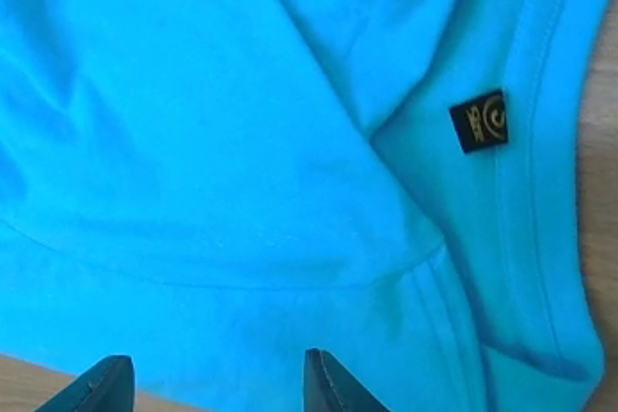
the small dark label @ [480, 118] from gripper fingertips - 12.5 centimeters
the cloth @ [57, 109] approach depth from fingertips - 15.1 centimeters
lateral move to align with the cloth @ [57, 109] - Left by 6.7 centimeters
